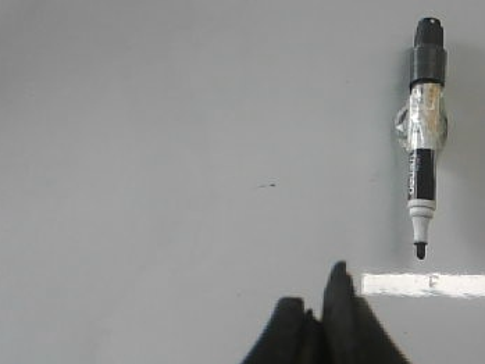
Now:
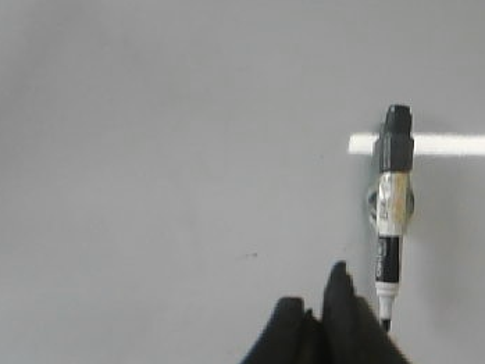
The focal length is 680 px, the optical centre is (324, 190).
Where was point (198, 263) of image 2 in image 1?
[209, 193]
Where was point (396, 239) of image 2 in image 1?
[430, 154]
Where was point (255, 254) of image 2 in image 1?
[272, 185]
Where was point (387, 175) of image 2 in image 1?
[418, 86]
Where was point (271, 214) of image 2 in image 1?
[292, 142]
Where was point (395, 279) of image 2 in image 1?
[430, 197]
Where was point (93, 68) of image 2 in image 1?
out of view
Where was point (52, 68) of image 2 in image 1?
out of view
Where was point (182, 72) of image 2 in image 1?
out of view
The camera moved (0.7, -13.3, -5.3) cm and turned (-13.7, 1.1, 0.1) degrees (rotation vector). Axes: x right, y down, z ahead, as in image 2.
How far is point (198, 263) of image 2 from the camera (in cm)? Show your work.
In image 1: (209, 193)
Lens distortion: small
Corrected for the turn = (209, 193) rotated by (13.7, -1.1, -0.1) degrees = (192, 27)
Shift in y = 27 - 263 = -236 px
Pixels from centre = 27 - 190 = -163 px
Depth = (focal length * move down - pixels from centre * move ahead) / shift = (680 * (-13.3) - (-163) * (-5.3)) / (-236) = (-9044 - 863.9) / (-236) = -9907.9 / (-236) = 42.0 cm
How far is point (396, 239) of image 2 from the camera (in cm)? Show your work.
In image 1: (430, 154)
Lens distortion: small
Corrected for the turn = (430, 154) rotated by (13.7, -1.1, -0.1) degrees = (421, -14)
Shift in y = -14 - 239 = -253 px
Pixels from centre = -14 - 190 = -204 px
Depth = (focal length * move down - pixels from centre * move ahead) / shift = (680 * (-13.3) - (-204) * (-5.3)) / (-253) = (-9044 - 1081.2) / (-253) = -10125.2 / (-253) = 40.0 cm
